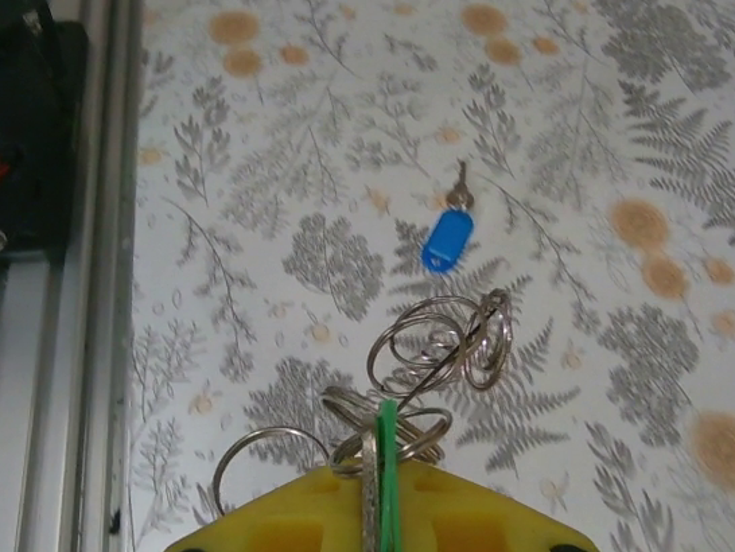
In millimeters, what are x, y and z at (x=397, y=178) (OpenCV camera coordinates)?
(20, -64, 350)

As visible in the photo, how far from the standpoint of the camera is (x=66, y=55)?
0.36 m

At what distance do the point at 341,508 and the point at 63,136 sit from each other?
0.34 m

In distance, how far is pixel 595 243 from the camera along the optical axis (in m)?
0.34

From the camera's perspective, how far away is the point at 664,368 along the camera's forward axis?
0.30 m

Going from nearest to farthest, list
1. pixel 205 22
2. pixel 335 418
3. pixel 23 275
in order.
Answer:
1. pixel 335 418
2. pixel 23 275
3. pixel 205 22

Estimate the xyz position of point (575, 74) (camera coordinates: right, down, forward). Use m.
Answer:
(0.164, -0.158, 0.414)

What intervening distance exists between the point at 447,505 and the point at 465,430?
0.689 feet

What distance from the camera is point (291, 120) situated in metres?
0.37

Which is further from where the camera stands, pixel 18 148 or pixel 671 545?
pixel 18 148

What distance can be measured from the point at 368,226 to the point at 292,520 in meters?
0.27

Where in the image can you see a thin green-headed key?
(389, 477)

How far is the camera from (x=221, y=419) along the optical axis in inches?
10.45

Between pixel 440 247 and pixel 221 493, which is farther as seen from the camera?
pixel 440 247

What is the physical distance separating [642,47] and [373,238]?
0.995 ft

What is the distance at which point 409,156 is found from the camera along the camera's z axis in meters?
0.36

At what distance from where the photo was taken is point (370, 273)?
0.31m

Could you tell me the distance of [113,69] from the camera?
1.240ft
